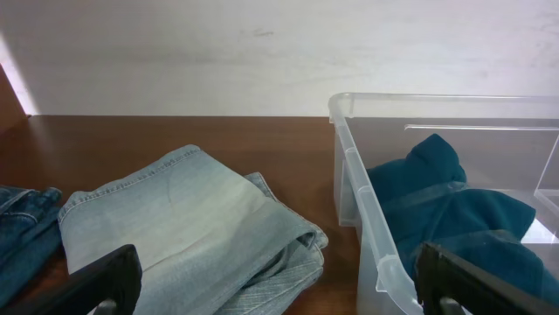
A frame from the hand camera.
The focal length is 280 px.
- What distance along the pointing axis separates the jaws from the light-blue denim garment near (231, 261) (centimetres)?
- 10.9 cm
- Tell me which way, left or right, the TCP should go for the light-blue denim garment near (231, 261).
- Left
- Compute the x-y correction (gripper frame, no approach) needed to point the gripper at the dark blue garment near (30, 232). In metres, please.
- Left by 0.248 m and down by 0.116 m
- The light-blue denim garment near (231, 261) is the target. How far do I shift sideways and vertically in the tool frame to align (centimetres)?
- Left by 4.1 cm and down by 11.4 cm
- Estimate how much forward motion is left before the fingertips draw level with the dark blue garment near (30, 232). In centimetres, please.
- 14.6 cm
